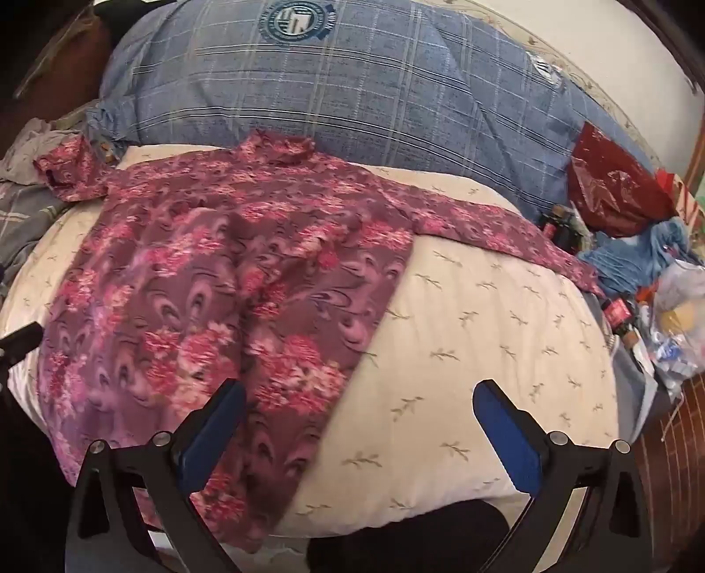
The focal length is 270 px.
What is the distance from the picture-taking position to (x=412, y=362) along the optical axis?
18.3 cm

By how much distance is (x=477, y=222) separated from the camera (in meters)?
0.353

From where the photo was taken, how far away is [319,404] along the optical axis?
150 millimetres

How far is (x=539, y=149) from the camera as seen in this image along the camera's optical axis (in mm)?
417

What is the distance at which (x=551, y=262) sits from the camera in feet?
1.055

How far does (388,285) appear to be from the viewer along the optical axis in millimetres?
225

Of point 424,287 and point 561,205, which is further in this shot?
point 561,205

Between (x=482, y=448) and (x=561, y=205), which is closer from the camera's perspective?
(x=482, y=448)

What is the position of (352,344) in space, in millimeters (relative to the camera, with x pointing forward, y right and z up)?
(181, -3, -29)

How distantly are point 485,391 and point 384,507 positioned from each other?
0.098m

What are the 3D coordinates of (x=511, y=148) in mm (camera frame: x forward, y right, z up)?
(420, 311, 308)

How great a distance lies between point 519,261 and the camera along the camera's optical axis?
306mm

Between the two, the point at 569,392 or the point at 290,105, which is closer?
the point at 569,392

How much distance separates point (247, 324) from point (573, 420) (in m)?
0.281

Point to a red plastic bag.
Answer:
(612, 190)

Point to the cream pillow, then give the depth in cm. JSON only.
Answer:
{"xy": [476, 335], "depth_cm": 20.9}

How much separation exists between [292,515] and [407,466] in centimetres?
7.4

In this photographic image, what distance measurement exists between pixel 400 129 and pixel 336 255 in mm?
334

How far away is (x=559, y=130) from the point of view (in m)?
0.391
